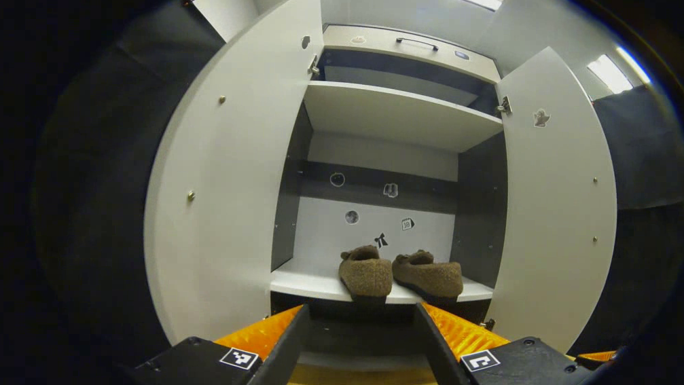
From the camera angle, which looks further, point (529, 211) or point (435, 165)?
point (435, 165)

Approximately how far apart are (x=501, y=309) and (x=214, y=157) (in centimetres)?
51.8

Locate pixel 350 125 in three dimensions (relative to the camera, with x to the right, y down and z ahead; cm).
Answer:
(2.0, -21.0, 57.2)

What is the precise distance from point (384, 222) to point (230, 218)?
482 millimetres

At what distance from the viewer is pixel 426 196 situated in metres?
0.62

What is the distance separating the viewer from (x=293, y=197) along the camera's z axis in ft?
1.82

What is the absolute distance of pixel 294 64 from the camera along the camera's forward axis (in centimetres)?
28.5

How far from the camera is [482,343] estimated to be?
0.217 feet

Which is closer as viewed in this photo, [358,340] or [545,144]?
[545,144]

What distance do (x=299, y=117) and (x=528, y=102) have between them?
1.632 feet

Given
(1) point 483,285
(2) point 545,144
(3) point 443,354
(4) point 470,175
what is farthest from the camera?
(4) point 470,175

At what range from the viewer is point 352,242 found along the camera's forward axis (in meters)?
0.62

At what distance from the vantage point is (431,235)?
0.61 metres

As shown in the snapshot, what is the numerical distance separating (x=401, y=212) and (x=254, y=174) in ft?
1.54

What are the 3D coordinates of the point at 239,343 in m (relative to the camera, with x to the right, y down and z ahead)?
(-0.058, 0.086, 0.078)

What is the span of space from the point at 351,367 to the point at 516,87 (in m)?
0.79

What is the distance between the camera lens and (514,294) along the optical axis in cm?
25.9

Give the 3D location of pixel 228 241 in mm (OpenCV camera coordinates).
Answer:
(-122, 55, 204)

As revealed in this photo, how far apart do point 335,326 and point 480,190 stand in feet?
1.89

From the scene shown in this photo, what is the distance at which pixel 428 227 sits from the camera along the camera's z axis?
614 mm

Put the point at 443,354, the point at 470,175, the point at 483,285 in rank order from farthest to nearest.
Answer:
the point at 470,175 > the point at 483,285 > the point at 443,354

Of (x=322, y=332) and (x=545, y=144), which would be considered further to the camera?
(x=322, y=332)

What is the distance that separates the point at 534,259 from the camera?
0.24 m
